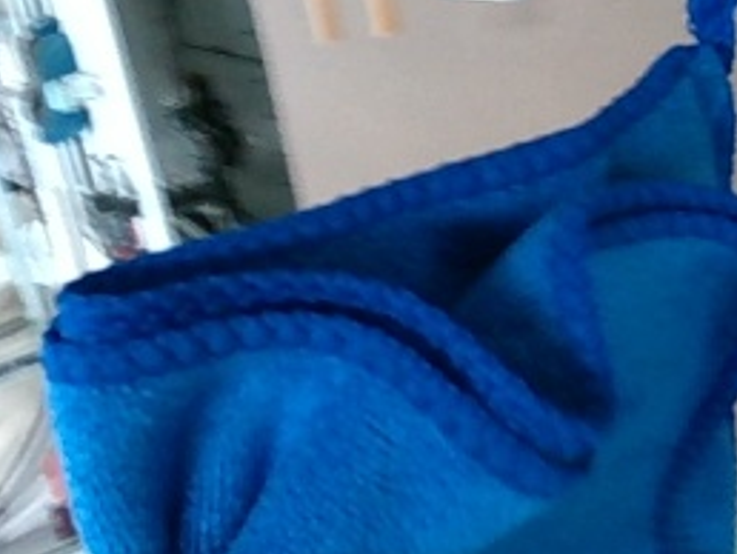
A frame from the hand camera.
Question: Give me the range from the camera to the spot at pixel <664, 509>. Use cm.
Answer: Depth: 16.0 centimeters.

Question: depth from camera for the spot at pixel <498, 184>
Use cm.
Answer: 14.8 centimeters.

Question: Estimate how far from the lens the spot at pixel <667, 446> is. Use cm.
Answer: That's 16.0 centimeters.

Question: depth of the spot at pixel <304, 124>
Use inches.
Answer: The depth is 50.5 inches.

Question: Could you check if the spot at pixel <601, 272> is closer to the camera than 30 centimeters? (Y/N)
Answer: Y

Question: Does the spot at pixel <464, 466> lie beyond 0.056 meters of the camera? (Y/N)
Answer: Y

